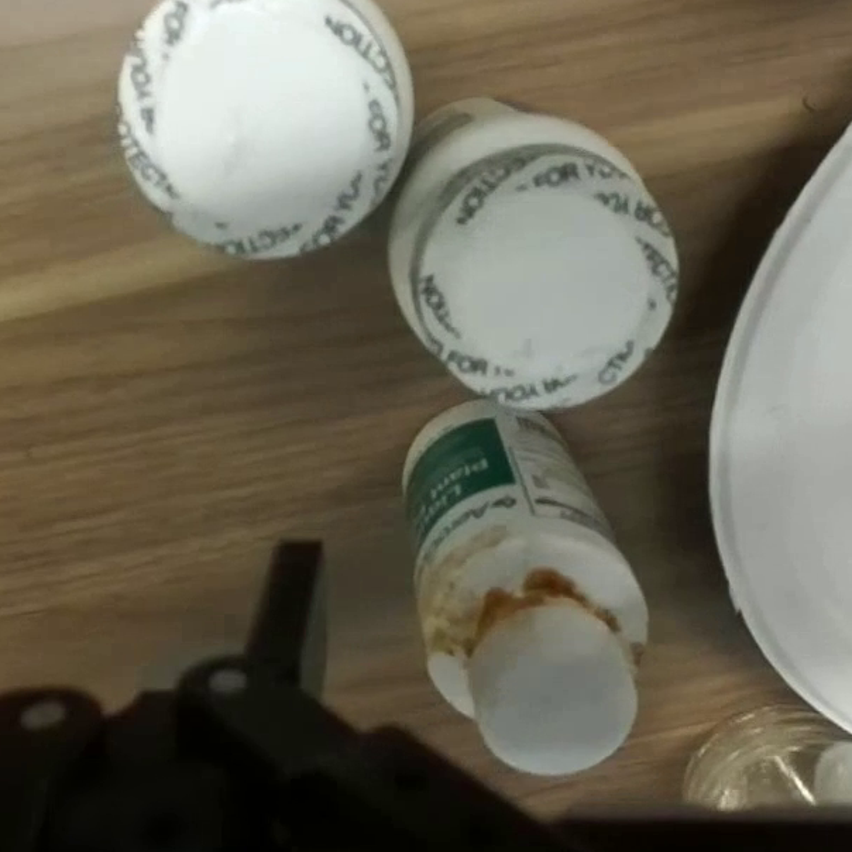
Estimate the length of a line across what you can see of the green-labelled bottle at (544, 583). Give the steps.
Actual size ≈ 3.9 cm
Edge pixels: (417, 606), (631, 568)
Apparent size = √((631 − 417)² + (606 − 568)²) = 217 px
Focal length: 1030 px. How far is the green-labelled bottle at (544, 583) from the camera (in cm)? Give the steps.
Depth = focal length × actual size / apparent size = 1030 × 3.9 / 217 = 18.5 cm
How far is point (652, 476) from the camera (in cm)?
26.0
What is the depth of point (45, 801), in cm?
9.4
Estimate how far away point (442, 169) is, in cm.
16.2
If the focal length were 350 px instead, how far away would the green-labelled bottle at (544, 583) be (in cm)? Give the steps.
Depth = focal length × actual size / apparent size = 350 × 3.9 / 217 = 6.3 cm
